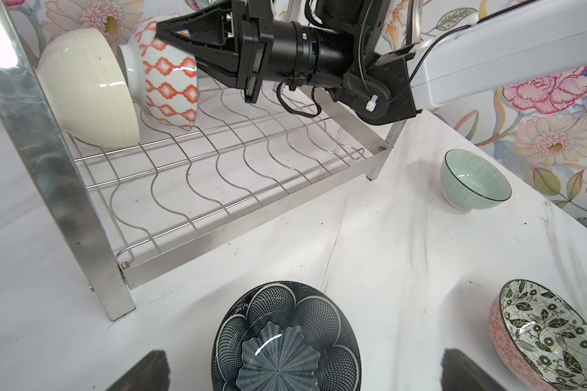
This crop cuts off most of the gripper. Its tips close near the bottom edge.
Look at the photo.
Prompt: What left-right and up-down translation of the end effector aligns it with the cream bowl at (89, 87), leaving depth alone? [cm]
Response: Left by 19.7 centimeters / up by 6.2 centimeters

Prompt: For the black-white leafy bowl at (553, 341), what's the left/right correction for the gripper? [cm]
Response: Right by 29.4 centimeters

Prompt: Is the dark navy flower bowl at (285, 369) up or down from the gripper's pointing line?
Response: Down

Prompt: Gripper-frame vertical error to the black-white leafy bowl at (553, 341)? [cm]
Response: Down by 19.4 centimeters

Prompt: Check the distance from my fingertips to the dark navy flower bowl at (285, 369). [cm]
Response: Approximately 18.0 centimeters

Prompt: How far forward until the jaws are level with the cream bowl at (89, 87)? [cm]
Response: Approximately 22.1 centimeters

